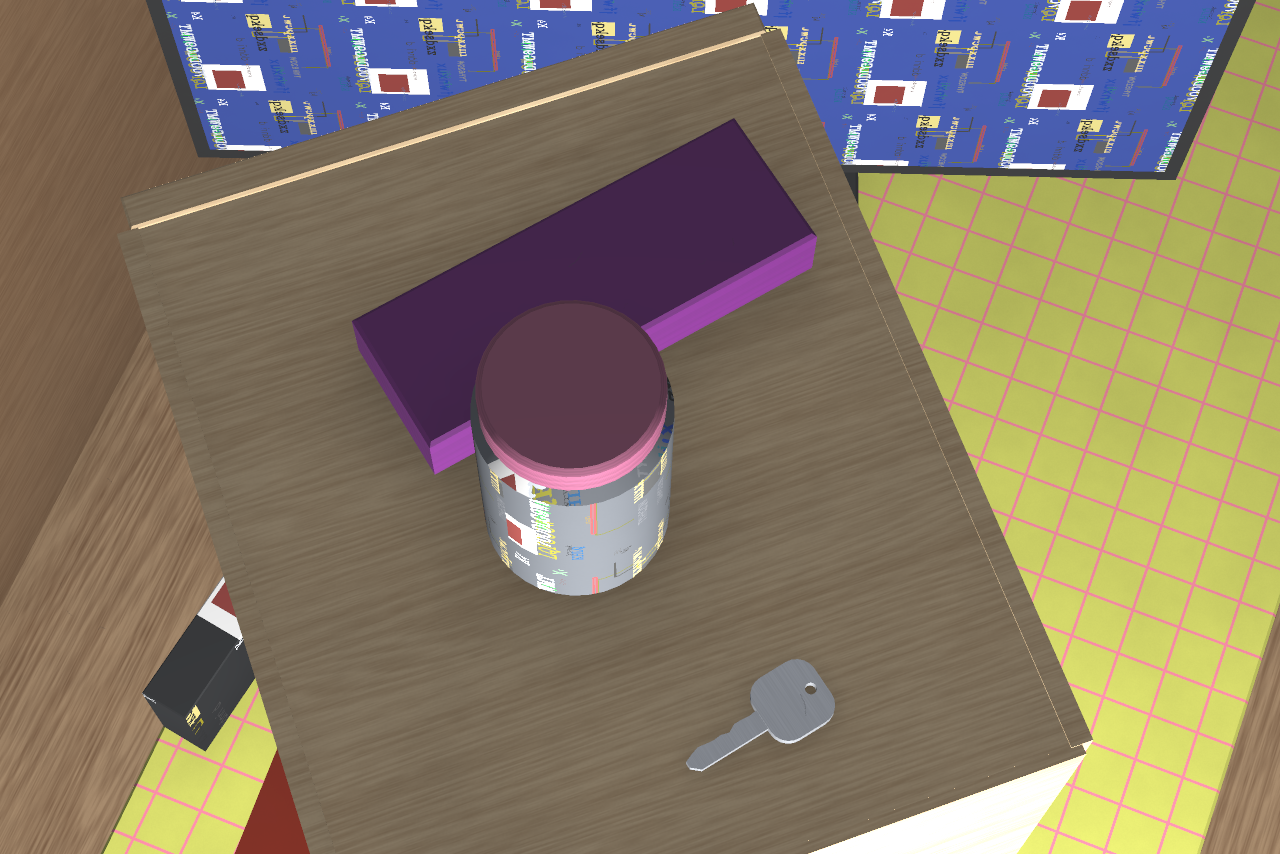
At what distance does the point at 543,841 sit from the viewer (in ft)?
2.606

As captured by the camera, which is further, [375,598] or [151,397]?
[151,397]

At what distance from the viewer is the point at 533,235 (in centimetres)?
84.6

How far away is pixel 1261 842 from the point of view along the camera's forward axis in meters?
2.055

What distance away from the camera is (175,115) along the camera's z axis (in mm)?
2103

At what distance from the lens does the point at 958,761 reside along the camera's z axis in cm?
80.5

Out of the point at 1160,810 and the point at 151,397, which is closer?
the point at 1160,810

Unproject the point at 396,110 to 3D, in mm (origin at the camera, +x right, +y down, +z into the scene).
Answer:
(-142, -184, 1424)

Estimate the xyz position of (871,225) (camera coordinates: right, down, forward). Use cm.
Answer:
(14.7, -12.8, 155.0)

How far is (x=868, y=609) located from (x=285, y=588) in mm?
197

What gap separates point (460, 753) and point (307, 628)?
0.222ft

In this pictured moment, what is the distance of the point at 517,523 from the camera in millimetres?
770

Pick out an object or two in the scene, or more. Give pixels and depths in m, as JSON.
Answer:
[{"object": "block", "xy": [602, 249], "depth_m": 0.844}, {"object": "jar", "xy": [574, 446], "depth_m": 0.725}]

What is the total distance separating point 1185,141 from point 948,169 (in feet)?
0.460

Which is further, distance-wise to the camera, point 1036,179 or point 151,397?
point 151,397

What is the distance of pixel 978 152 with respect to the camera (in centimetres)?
145.5

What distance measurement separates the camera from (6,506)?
2.054 m

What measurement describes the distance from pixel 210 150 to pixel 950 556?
76.8cm
